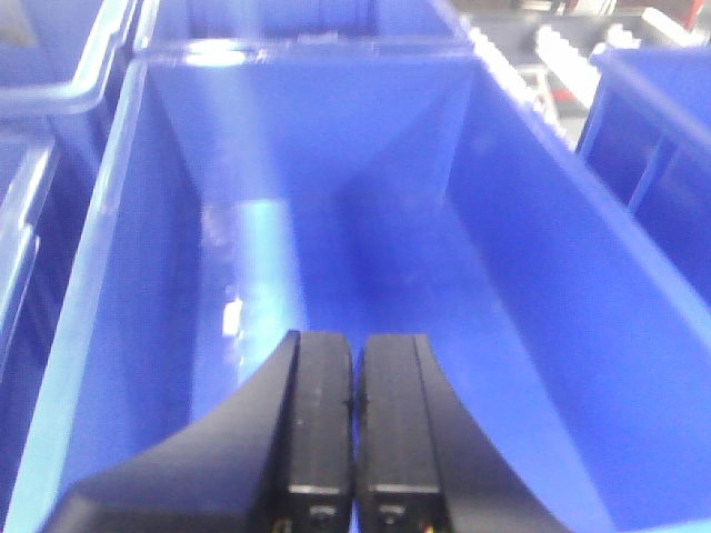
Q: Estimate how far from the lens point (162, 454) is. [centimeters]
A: around 7.1 cm
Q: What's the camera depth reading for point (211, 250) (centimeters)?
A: around 57.0 cm
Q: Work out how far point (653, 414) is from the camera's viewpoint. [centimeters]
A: around 33.8 cm
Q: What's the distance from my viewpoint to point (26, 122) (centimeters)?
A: around 41.6 cm
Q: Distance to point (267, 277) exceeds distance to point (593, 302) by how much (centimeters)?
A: around 15.8 cm
